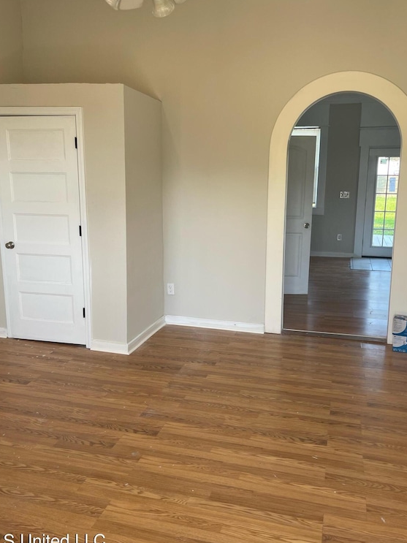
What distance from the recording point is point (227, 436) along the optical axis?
251 cm

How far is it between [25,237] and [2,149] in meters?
0.74

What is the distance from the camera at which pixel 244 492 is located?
2.08 m

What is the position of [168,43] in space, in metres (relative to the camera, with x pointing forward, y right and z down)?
(3.87, -0.32, -2.05)

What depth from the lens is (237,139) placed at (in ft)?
12.7

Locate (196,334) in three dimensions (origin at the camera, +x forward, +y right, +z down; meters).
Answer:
(4.11, -0.07, 0.59)

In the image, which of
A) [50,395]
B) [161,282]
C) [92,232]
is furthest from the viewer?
[161,282]

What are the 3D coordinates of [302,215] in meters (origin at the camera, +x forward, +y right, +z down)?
(5.30, 1.21, -0.69)

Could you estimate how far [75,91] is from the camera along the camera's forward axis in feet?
11.1

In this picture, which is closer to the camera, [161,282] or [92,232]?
[92,232]

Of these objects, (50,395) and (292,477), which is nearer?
(292,477)

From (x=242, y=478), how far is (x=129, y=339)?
1.79 metres

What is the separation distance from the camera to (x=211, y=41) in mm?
3766

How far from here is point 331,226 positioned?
327 inches

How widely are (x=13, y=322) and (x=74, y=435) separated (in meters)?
1.78

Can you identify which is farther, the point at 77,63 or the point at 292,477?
the point at 77,63

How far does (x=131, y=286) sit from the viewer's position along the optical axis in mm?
3691

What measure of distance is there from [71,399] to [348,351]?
2232 mm

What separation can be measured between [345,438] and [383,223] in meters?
6.54

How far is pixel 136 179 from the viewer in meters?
3.61

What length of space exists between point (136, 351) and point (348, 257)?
568 cm

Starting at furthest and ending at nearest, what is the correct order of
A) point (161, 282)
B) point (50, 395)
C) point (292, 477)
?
point (161, 282) → point (50, 395) → point (292, 477)

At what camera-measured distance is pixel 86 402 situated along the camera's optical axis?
291 centimetres
